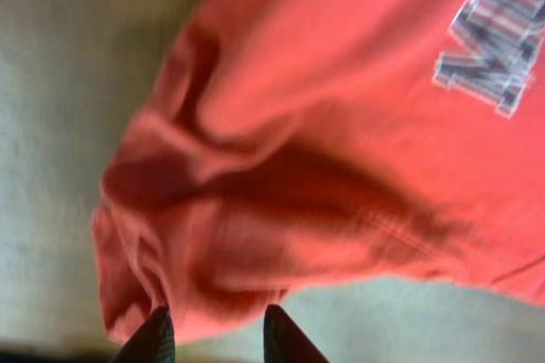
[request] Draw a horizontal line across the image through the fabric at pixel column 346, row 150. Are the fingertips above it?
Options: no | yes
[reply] no
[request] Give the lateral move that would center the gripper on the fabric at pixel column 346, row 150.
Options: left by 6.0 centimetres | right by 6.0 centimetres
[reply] right by 6.0 centimetres
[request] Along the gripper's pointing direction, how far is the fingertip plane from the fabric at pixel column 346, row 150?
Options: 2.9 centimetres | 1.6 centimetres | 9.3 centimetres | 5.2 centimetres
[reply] 9.3 centimetres
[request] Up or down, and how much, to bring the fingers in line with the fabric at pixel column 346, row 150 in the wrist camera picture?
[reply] up by 1.7 centimetres
